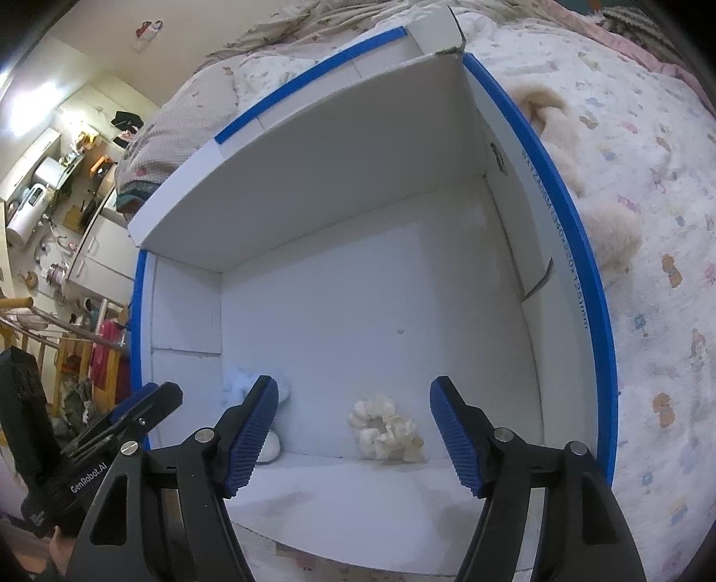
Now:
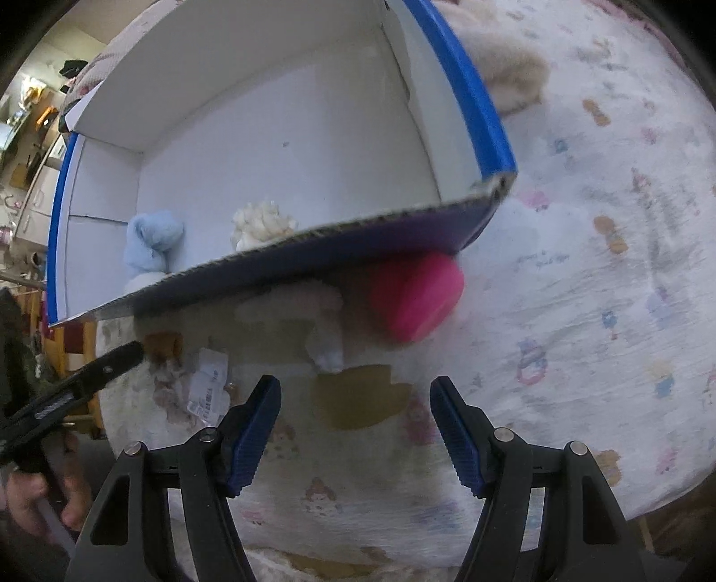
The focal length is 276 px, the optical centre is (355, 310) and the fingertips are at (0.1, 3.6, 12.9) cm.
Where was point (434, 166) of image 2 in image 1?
[542, 382]
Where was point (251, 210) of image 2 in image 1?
[372, 404]
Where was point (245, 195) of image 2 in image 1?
[353, 368]
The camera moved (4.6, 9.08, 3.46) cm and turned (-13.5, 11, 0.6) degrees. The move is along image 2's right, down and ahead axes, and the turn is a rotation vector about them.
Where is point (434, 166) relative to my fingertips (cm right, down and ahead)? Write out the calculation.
Same point in image 1: (542, 382)
Lens distortion: too large to triangulate
Estimated depth ≈ 14.4 cm
Right of the camera ≈ 4.7 cm
Down from the camera ≈ -8.6 cm
From the fingertips = (right, down, depth) - fingertips = (4.7, -8.6, 14.4) - (0.1, 3.6, 12.9) = (4.6, -12.2, 1.5) cm
Would the fingertips close on that exact spot? no
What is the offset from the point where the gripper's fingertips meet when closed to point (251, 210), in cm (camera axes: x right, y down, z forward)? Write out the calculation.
Same point in image 1: (372, 404)
Lens distortion: too large to triangulate
Estimated depth ≈ 17.6 cm
Right of the camera ≈ -7.4 cm
Down from the camera ≈ -7.1 cm
From the fingertips = (right, down, depth) - fingertips = (-7.4, -7.1, 17.6) - (0.1, 3.6, 12.9) = (-7.5, -10.7, 4.7) cm
Would the fingertips close on that exact spot? no
